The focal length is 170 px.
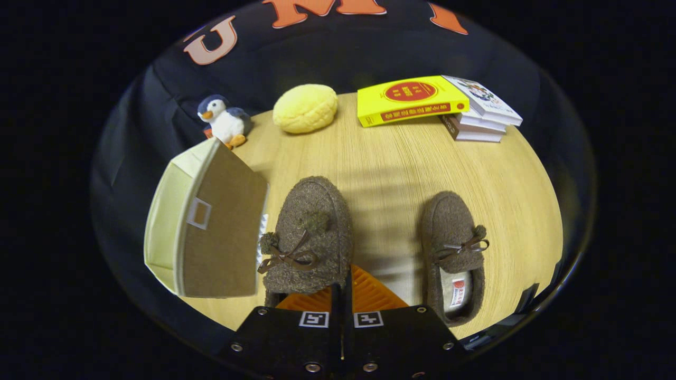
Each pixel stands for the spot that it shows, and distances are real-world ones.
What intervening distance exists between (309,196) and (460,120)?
0.389 m

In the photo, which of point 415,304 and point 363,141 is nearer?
point 415,304

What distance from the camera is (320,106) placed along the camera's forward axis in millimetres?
342

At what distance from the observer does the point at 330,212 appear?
144 mm

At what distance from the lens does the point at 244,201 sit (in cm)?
26.7

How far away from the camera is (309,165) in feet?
1.203

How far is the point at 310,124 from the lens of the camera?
37.3cm

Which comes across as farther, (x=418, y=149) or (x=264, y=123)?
(x=264, y=123)

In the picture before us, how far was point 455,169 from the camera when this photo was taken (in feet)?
0.958

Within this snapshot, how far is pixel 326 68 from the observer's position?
0.441 metres

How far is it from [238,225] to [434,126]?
48.3 centimetres

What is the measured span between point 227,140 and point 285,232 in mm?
501

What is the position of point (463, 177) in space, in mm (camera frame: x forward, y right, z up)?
(281, 238, 45)

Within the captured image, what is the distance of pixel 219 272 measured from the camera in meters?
0.177

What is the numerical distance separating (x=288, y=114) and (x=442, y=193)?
363 mm

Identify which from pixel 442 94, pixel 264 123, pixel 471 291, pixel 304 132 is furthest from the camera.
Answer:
pixel 264 123

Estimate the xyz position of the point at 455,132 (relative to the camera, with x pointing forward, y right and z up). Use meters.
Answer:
(0.310, 0.256, 0.170)

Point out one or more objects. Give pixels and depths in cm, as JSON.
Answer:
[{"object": "wooden table", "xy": [391, 158], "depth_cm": 33.3}, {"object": "plush penguin", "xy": [225, 121], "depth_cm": 39.2}, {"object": "yellow bun-shaped cushion", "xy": [306, 108], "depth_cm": 33.7}, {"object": "storage box", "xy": [211, 227], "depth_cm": 18.2}]
